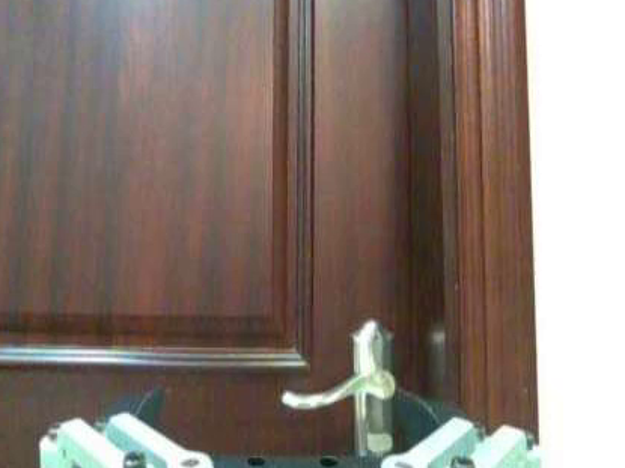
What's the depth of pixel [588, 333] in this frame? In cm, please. 49.2
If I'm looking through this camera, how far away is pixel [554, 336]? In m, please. 0.488
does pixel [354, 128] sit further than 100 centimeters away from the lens nope
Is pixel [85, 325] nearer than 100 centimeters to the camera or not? yep
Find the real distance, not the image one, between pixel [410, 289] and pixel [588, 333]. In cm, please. 16.8
